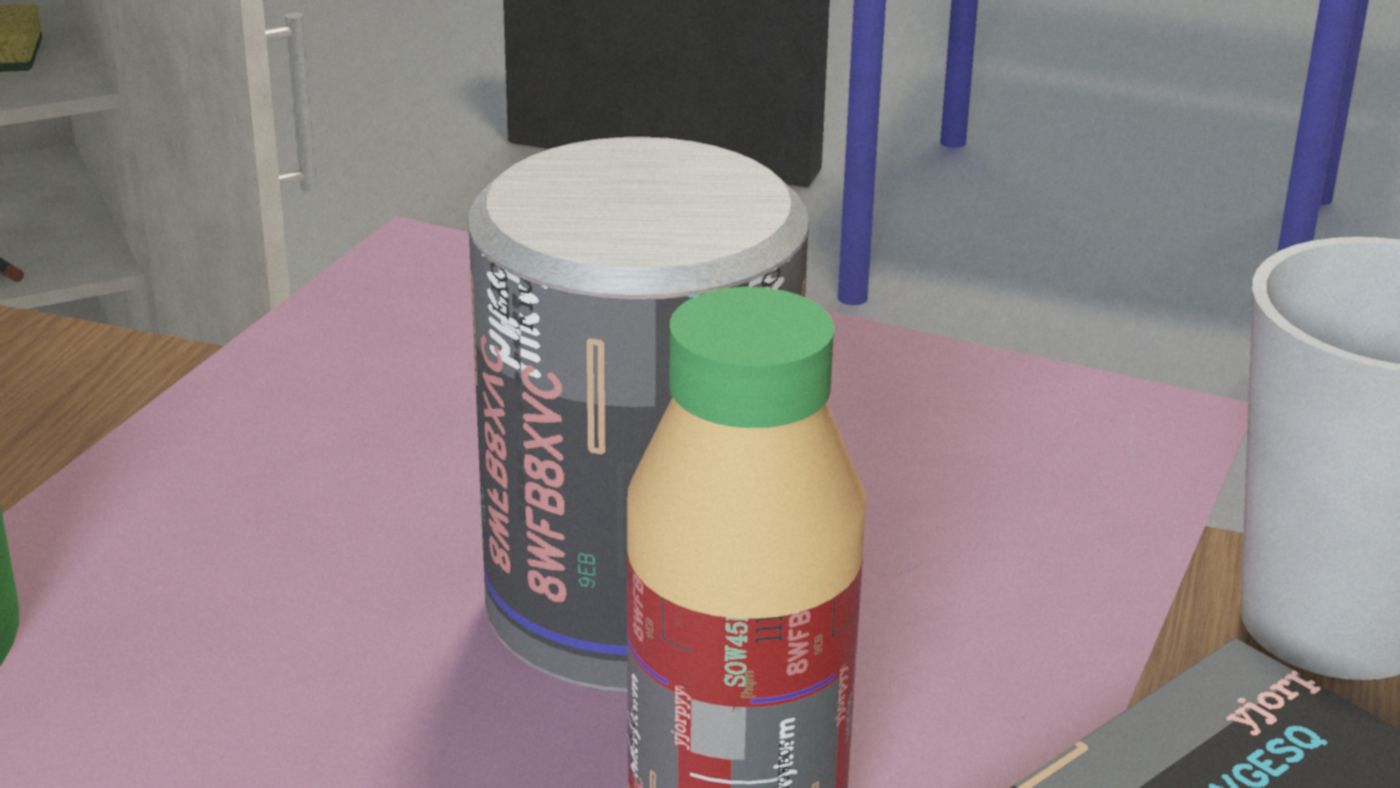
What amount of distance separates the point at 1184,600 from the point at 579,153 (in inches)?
7.31

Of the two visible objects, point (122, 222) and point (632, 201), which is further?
point (122, 222)

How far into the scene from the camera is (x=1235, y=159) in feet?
7.349

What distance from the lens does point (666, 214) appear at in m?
0.455

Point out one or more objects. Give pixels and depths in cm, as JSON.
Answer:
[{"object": "bottle", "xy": [744, 556], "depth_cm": 38.8}]

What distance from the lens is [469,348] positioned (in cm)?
62.8

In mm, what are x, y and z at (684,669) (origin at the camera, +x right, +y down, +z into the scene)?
(-3, 52, 404)

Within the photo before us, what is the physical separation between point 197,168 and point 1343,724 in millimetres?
1137

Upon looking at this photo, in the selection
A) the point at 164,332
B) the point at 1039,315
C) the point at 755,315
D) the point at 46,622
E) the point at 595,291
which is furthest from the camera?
the point at 1039,315

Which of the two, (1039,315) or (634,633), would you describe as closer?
(634,633)

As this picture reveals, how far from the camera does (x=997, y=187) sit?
2.171 meters

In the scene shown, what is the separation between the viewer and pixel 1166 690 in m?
0.456

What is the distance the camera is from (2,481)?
1.848 feet

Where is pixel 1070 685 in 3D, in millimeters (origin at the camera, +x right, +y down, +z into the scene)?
(86, 68, 495)

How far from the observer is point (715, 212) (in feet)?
1.498

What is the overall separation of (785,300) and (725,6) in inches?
68.20

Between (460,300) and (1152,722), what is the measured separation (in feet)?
0.933

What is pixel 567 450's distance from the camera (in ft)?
1.491
